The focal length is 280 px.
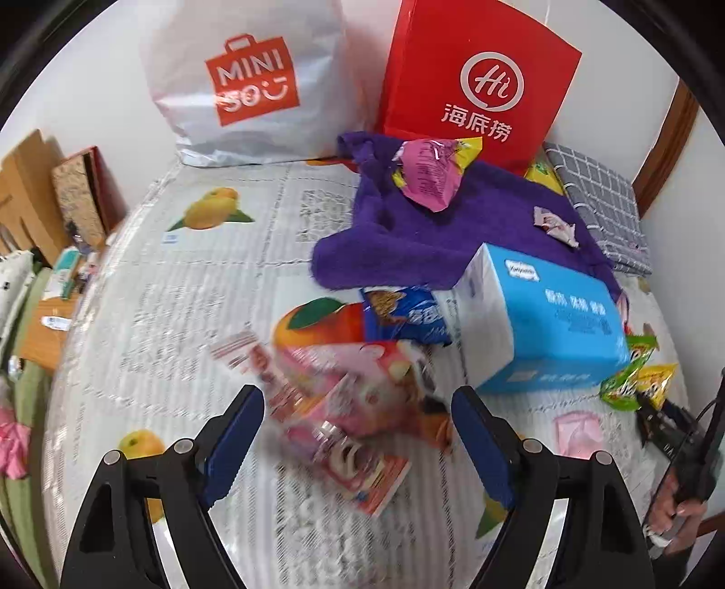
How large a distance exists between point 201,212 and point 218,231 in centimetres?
4.1

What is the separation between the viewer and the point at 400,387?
11.4 centimetres

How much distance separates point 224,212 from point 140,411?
18.9cm

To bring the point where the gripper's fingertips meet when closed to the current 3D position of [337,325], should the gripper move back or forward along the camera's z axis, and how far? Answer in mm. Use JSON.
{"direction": "forward", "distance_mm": 56}

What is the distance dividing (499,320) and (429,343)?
0.174 ft

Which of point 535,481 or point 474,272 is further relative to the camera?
point 474,272

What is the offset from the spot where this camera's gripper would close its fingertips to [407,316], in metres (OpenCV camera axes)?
(0.033, -0.034, 0.050)

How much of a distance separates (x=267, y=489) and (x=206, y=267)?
6.54 inches

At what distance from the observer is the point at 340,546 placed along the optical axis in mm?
112

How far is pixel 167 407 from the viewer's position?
0.449 feet

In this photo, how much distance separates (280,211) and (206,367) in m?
0.157

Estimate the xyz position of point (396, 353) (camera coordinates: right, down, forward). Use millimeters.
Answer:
(17, 17, 122)

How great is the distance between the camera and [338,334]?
0.601ft

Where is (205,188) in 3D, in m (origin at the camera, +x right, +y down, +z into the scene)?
(-0.167, -0.139, 0.250)

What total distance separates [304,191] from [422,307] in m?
0.174

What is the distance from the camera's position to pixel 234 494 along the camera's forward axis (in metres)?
0.120

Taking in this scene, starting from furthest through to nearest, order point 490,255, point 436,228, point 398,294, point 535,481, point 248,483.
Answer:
point 436,228 → point 398,294 → point 490,255 → point 248,483 → point 535,481

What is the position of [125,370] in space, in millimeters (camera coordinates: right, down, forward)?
(-161, 39, 141)

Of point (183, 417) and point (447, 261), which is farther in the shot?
point (447, 261)

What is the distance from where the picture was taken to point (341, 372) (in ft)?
0.385

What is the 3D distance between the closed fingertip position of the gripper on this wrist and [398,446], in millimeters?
52

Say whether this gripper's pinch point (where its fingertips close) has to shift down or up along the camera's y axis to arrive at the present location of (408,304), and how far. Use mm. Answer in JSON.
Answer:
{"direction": "up", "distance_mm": 42}

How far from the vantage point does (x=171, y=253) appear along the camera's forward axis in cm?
19.8

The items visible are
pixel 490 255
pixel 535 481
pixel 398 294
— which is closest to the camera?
pixel 535 481

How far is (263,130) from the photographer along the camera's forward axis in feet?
0.789

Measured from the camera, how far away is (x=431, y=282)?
0.687 feet
